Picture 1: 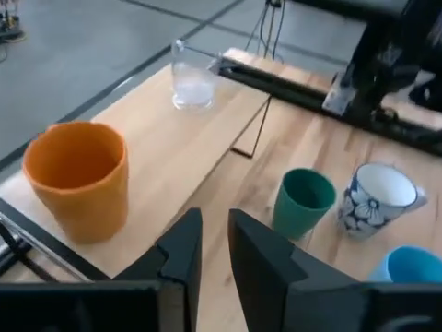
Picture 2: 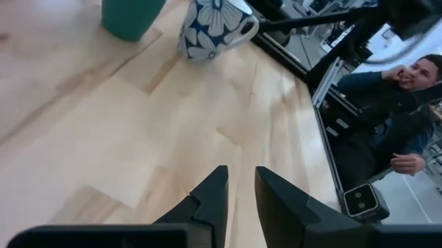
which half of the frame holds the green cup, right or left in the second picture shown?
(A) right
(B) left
B
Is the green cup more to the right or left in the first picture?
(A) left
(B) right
B
